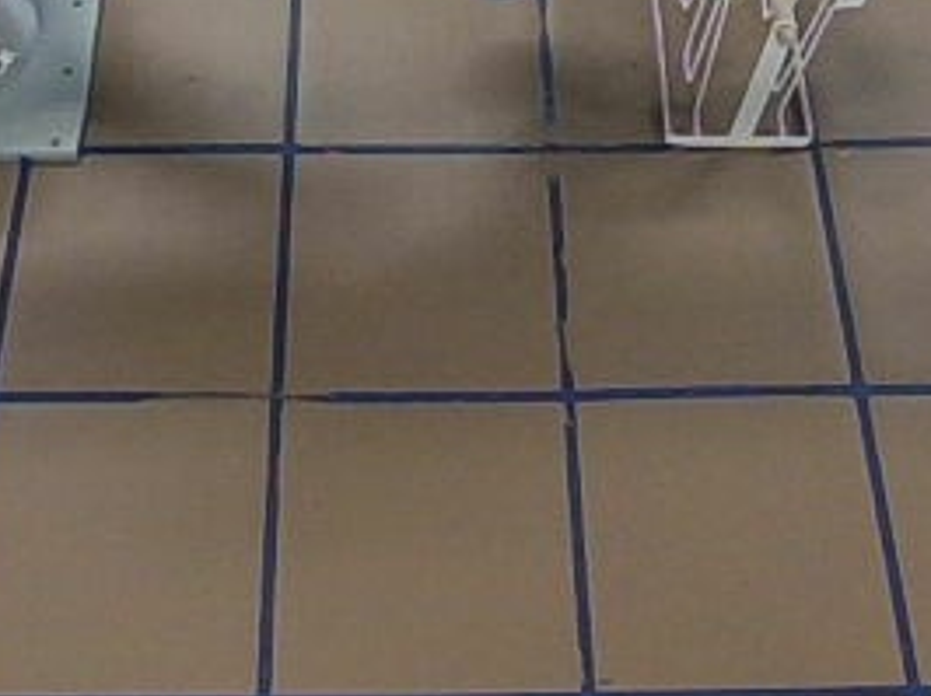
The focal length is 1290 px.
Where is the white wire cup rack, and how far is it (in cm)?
(729, 71), 121.2 cm
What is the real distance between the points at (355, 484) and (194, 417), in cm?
14.4
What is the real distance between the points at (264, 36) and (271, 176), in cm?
15.9
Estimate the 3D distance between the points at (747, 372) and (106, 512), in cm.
53.0
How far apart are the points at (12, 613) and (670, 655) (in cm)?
49.6
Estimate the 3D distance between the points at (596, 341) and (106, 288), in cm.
42.2
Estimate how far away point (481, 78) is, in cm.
122.0
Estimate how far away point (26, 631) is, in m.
0.974
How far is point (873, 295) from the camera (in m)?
1.101
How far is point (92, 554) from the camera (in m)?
1.000
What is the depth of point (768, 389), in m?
1.061
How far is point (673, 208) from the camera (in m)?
1.148
